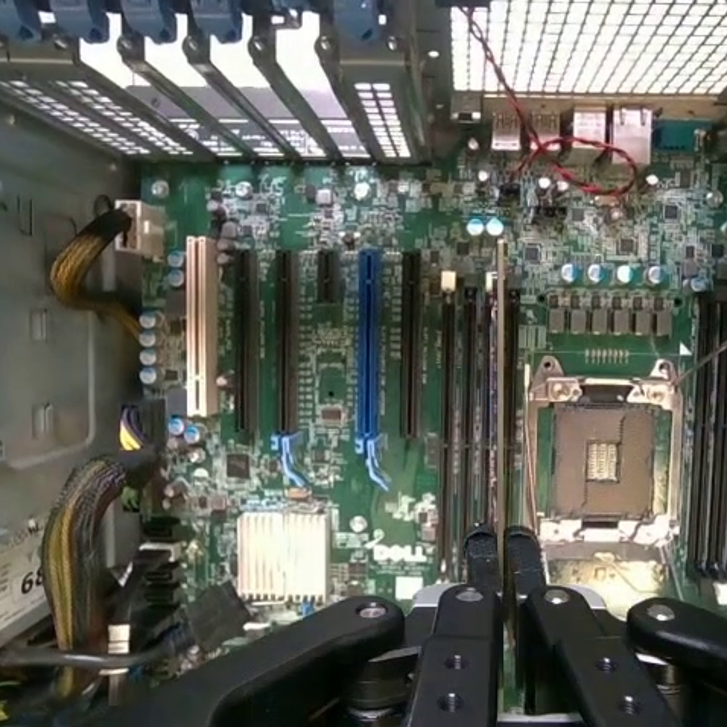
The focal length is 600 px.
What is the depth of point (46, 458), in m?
0.245
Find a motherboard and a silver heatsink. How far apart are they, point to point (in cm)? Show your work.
Motherboard: pixel (327, 396), depth ≈ 30.0 cm
Silver heatsink: pixel (283, 554), depth ≈ 29.6 cm
Gap in the image plane ≈ 8.1 cm
Depth gap = 30.0 − 29.6 = 0.4 cm
Distance = √(gap in the image plane² + depth gap²) = √(8.1² + 0.4²) = 8.1 cm
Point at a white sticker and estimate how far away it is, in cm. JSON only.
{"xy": [0, 586], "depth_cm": 22.5}
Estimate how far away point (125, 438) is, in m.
0.268
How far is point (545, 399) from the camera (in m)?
0.294
